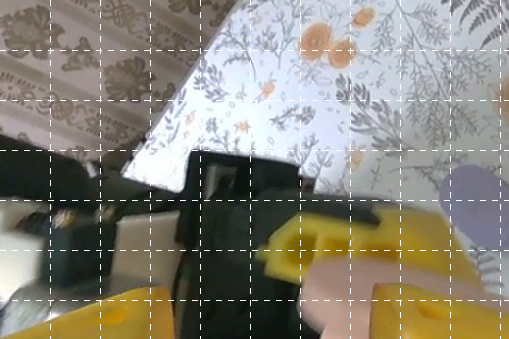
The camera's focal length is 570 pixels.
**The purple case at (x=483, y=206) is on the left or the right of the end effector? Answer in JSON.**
{"result": "right"}

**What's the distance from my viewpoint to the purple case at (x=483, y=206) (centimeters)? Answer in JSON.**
{"result_cm": 35.9}

